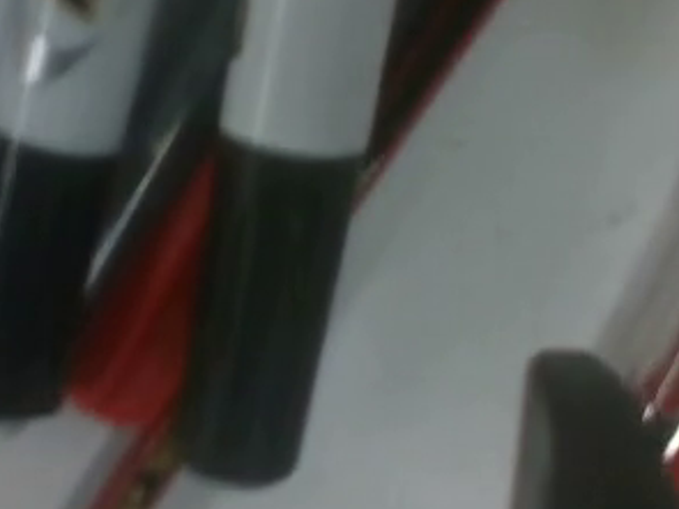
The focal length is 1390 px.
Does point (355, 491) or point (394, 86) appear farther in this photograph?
point (355, 491)

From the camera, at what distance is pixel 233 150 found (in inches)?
5.78

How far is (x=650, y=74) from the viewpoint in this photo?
0.177 m

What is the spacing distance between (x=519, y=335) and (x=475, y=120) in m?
0.030

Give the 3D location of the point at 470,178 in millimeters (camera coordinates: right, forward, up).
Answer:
(17, 181, 10)

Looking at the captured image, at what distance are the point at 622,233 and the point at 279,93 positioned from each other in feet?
0.198

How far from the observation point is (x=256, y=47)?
0.469ft

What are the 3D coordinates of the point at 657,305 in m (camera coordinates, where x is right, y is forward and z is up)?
(0.041, 0.187, -0.006)

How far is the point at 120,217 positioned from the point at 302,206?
0.091ft

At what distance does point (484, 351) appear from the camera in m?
0.189

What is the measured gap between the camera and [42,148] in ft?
0.492

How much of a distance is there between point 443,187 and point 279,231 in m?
0.040

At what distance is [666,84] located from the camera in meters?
0.177

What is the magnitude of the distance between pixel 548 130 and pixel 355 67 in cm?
4.2

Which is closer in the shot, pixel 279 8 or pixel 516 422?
pixel 279 8

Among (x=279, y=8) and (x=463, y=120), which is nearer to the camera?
(x=279, y=8)

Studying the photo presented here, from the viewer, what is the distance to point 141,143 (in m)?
0.161

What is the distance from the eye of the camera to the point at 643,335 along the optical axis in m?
0.188

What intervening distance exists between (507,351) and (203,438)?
0.163 feet

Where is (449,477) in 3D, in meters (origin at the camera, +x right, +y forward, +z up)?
(0.015, 0.195, -0.031)

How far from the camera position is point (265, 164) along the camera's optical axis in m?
0.145
